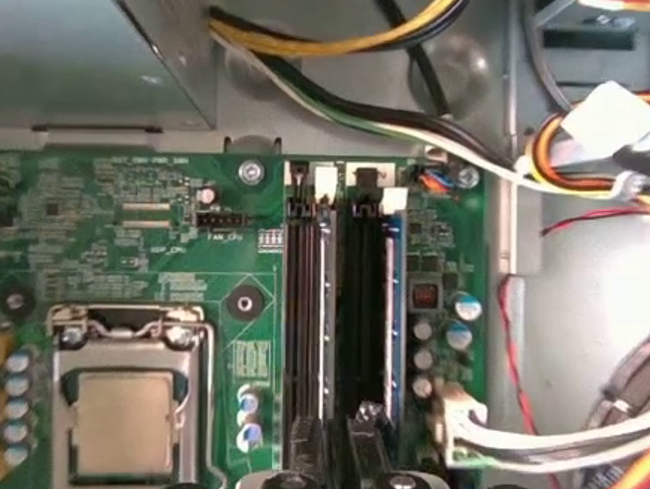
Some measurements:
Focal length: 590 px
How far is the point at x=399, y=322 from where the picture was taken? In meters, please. ~0.180 meters
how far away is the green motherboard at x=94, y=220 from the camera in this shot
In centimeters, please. ~19.2 centimeters
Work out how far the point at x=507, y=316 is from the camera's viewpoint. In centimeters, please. ~21.2 centimeters
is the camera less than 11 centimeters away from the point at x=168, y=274 No
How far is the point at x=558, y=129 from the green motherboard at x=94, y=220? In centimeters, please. ~14.7 centimeters
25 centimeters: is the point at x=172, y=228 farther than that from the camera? No
